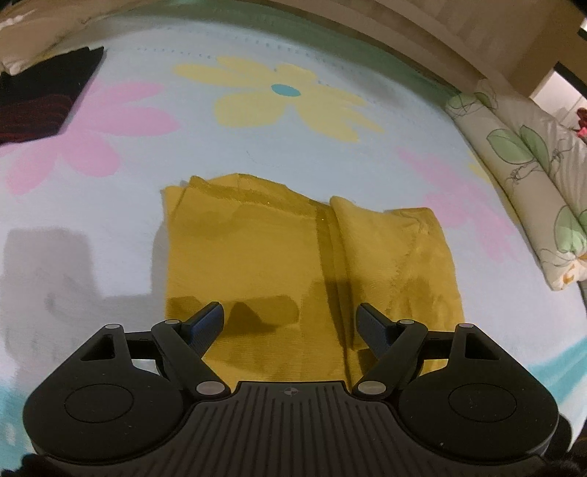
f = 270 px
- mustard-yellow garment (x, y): [304, 264]
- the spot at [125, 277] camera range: 0.161 meters
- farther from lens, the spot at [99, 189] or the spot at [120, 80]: The spot at [120, 80]
